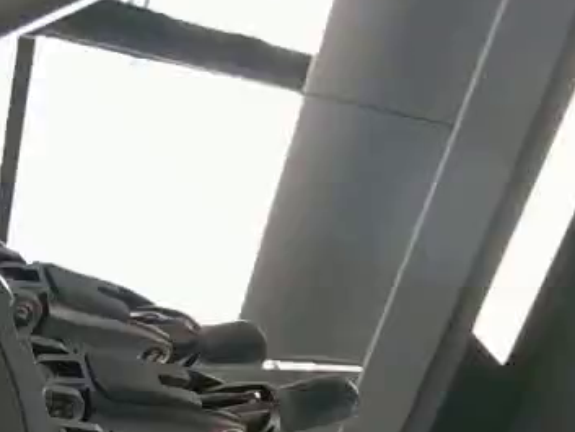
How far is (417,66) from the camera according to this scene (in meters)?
2.473

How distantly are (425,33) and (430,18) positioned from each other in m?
0.051

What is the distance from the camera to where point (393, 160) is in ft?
8.544

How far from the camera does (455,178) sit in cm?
265.8

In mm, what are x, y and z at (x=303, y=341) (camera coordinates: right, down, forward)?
(68, 510, 2850)

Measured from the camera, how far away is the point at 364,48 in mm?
2413

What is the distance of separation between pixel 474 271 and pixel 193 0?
4.954 feet

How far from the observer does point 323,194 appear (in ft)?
8.557

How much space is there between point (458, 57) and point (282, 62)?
0.647m

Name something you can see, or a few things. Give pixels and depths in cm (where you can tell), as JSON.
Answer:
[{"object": "grey pillar", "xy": [412, 170], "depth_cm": 263.6}, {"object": "bright window", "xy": [149, 188]}]

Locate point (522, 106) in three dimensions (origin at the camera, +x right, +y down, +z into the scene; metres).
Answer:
(0.870, -0.404, 2.586)

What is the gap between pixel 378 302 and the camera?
284.7 cm

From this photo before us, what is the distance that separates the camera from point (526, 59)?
251.0cm

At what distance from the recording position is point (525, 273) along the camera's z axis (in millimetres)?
1819
